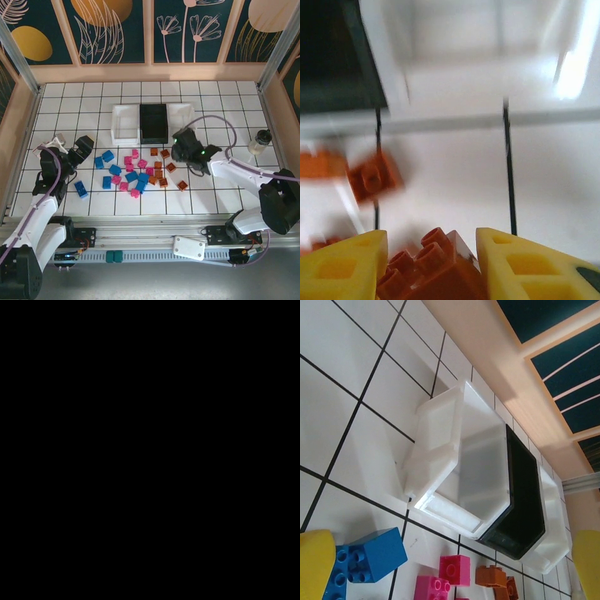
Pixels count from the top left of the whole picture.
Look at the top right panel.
Work out how far the orange-brown brick at [435, 265] is from the camera's viewpoint. In inches, please. Answer: around 3.3 in
